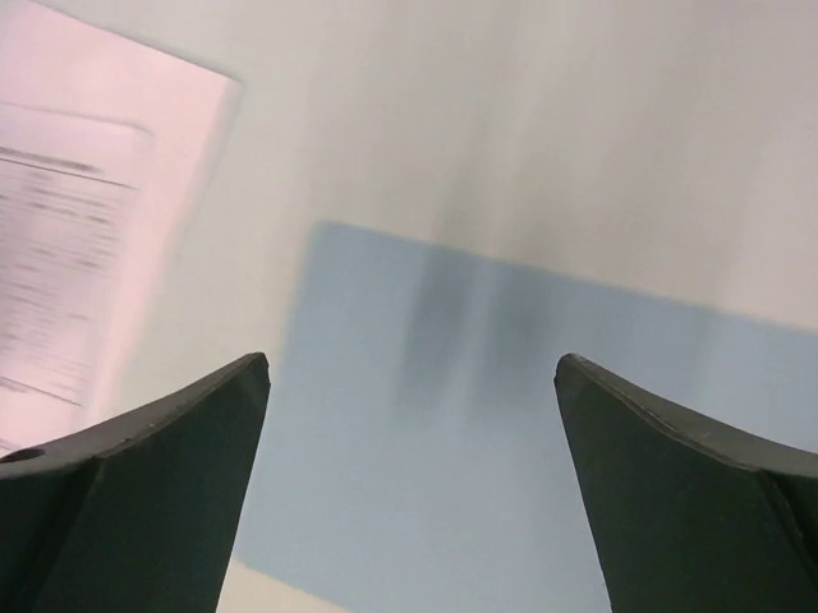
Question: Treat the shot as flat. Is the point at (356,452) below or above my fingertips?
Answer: The point at (356,452) appears below the fingertips in the shot.

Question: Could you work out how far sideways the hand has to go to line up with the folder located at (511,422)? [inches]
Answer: Just about 2.3 inches to the right.

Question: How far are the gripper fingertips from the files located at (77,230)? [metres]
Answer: 0.316 metres from the fingertips.

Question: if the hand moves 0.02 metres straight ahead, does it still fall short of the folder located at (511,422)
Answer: yes

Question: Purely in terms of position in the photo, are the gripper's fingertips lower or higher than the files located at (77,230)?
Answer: In the photo, the gripper's fingertips appear lower than the files located at (77,230).

